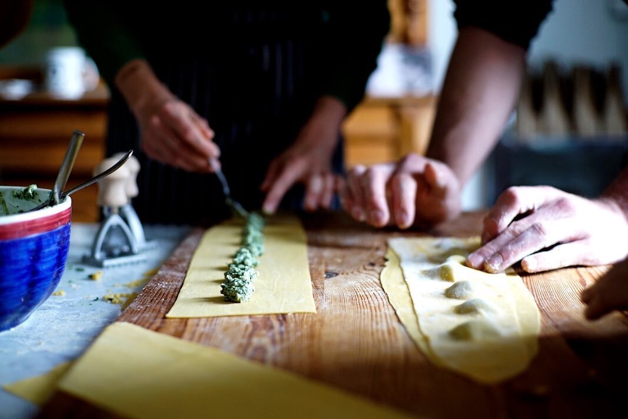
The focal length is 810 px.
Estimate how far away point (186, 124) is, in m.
0.911
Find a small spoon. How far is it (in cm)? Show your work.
Position in the image: (88, 182)
Edges: (25, 212), (132, 152)
Size in pixels = √((132 - 25)² + (212 - 152)²) = 123 px
True size ≈ 10.9 cm
Distance from the camera = focal length · true size / size in pixels = 810 · 10.9 / 123 = 71.8 cm
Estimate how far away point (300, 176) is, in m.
1.013
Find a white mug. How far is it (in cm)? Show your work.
Position in the image: (69, 72)
Edges: (53, 47), (82, 95)
Size in pixels = √((82 - 53)² + (95 - 47)²) = 56 px
True size ≈ 13.1 cm
Distance from the camera = focal length · true size / size in pixels = 810 · 13.1 / 56 = 189.5 cm
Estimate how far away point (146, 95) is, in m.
0.969
